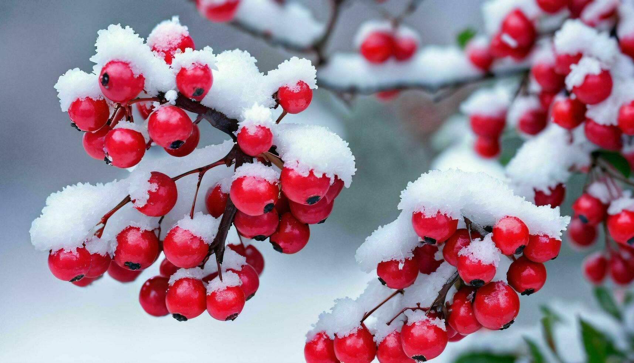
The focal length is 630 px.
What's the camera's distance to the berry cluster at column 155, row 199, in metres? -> Estimated at 0.108 metres.
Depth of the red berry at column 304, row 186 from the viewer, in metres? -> It's 0.103 metres away.
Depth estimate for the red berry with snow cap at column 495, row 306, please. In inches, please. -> Roughly 4.4 inches.
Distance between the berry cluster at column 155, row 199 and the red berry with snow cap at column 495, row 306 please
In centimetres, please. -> About 6.3 centimetres, straight-line.
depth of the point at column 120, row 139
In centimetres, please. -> 10.3 centimetres.
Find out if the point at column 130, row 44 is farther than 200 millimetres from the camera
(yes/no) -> No
